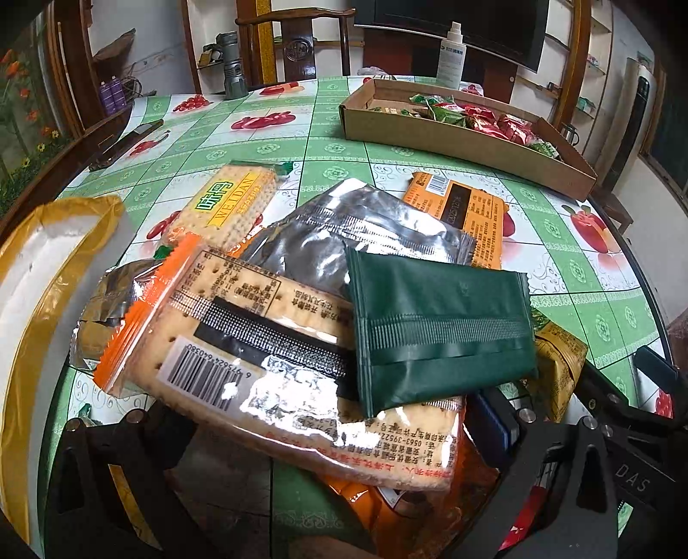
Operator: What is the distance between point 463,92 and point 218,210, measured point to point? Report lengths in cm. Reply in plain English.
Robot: Somewhere around 41.3 centimeters.
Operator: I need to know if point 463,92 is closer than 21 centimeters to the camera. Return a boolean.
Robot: false
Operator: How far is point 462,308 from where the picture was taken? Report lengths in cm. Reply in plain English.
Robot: Close to 8.5 centimeters.
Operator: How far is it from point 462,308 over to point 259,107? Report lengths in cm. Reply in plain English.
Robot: Just about 42.5 centimeters.
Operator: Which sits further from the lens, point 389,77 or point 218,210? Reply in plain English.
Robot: That's point 389,77.
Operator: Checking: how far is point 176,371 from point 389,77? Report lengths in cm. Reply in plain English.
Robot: They're about 57.5 centimeters apart.
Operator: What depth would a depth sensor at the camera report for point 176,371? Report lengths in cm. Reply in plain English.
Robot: That's 6.2 centimeters.
